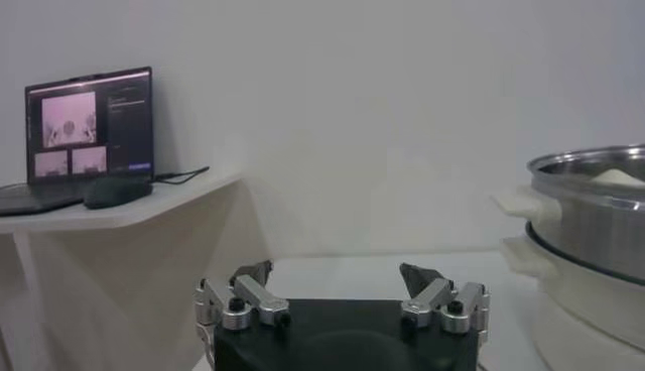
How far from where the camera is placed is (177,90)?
73.8 cm

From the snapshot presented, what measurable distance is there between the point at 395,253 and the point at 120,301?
721 mm

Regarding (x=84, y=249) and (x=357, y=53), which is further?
(x=84, y=249)

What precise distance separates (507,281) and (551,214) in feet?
0.99

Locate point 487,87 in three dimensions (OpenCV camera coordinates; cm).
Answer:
(31.0, -18.9, 62.6)

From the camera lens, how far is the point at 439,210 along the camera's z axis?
679 mm

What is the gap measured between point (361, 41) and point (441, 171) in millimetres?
304

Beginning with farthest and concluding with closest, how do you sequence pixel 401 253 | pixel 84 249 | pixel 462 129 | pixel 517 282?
pixel 84 249 > pixel 401 253 > pixel 462 129 > pixel 517 282

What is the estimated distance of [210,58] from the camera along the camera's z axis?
712 millimetres

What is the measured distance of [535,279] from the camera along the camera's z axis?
54.1 cm

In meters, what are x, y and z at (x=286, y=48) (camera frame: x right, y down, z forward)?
(-0.077, -0.283, 0.680)

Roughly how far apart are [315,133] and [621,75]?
0.56m

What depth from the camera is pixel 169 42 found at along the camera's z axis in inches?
28.45

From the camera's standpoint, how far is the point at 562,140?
0.62 metres

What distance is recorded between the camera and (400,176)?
2.238 ft

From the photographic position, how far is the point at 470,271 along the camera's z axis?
1.969ft

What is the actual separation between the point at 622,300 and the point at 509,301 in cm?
25.6

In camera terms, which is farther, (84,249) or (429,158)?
(84,249)

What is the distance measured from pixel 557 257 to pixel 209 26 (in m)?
0.73

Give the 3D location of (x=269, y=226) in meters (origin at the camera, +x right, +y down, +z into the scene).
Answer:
(-0.124, 0.089, 0.753)

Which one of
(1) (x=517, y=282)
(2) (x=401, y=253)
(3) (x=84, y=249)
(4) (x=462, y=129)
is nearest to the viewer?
(1) (x=517, y=282)

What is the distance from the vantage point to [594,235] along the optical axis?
26.7cm
